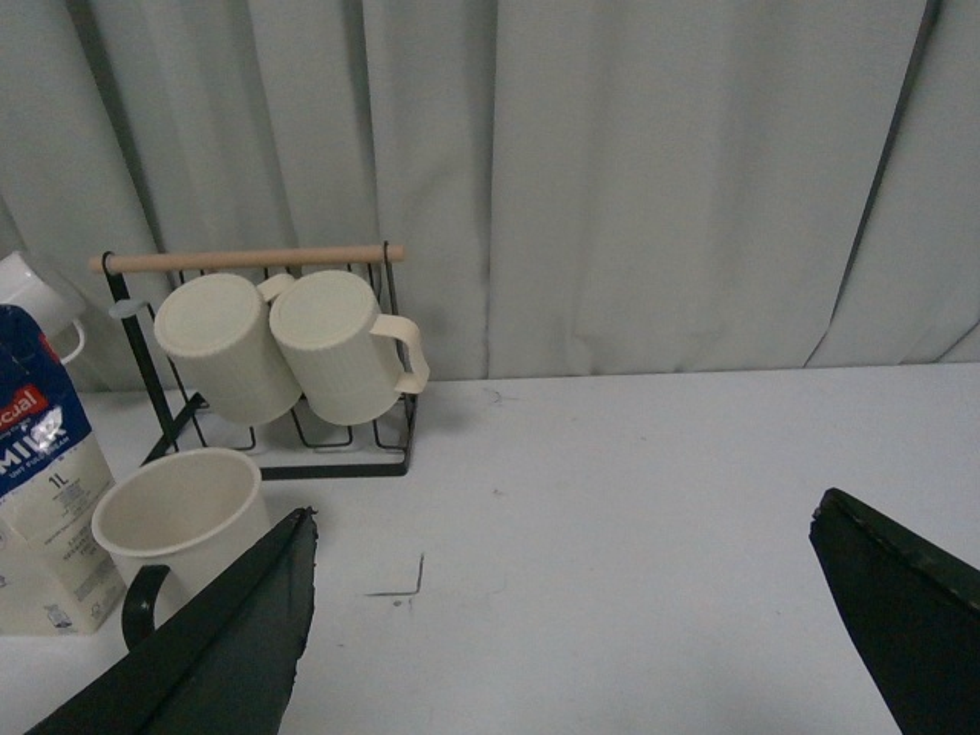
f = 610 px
How far in front of the end effector tip, along its axis, is the cup at (212, 322), in mm?
297 millimeters
How far in front of the end effector tip, along its axis, is the small white mug at (189, 512), in mm?
229 millimeters
how far left right up down to get on the small white mug at (189, 512)
Report lengths in mm.
left by 211 millimeters / down by 214 millimeters
lateral delta fingertips to the cup at (212, 322)
Report lengths in mm.
left by 198 millimeters
